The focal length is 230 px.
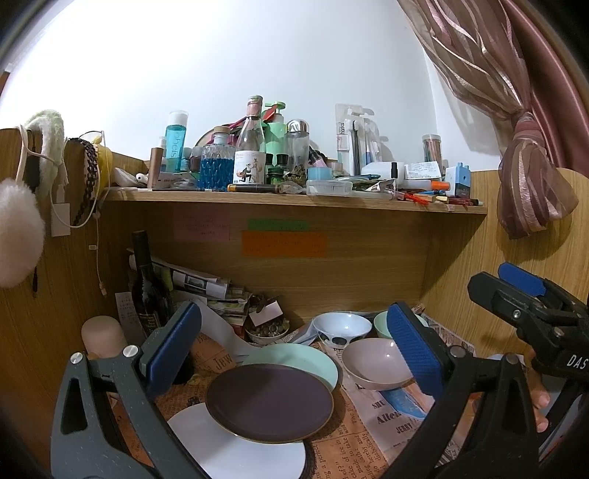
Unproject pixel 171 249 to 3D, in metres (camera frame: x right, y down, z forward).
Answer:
(-0.309, 0.030, 0.509)

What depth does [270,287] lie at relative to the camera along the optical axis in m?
0.553

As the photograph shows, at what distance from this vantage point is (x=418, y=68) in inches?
20.00

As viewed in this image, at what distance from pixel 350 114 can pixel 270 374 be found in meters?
0.571

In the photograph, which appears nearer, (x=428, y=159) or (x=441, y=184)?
(x=441, y=184)

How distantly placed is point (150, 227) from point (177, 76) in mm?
423

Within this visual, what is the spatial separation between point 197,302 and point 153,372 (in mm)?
374

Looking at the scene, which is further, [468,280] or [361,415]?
[468,280]

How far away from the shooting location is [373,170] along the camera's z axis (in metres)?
0.430

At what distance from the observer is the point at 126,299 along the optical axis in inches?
13.07

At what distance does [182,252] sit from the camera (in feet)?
1.687

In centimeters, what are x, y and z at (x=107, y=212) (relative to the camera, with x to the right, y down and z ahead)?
(-34.9, -4.8, 31.4)

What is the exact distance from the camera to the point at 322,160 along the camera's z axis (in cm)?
43.3

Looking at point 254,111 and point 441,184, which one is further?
point 441,184

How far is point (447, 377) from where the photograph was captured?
53 millimetres

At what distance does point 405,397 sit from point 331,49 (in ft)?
2.803

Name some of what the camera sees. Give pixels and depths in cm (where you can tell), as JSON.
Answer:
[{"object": "pink curtain", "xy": [530, 177]}, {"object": "dark brown plate", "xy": [269, 401], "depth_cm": 29.1}, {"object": "mint green plate", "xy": [294, 361], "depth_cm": 42.7}, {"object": "dark wine bottle", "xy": [147, 290], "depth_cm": 30.1}, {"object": "white plate", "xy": [235, 447]}, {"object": "shelf", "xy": [294, 200], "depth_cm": 31.1}]

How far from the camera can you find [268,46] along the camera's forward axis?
0.458 meters
